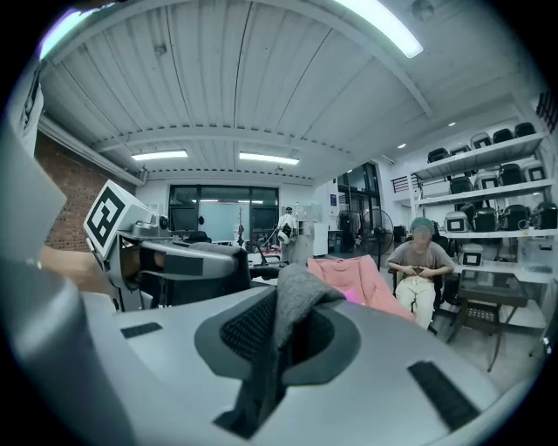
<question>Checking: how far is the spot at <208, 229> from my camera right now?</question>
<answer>3.85m</answer>
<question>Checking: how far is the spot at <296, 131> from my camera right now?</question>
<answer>2.16m</answer>
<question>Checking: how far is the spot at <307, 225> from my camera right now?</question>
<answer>4.03m</answer>
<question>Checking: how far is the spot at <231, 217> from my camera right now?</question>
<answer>4.10m</answer>
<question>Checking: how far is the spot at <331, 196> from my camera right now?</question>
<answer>4.92m</answer>
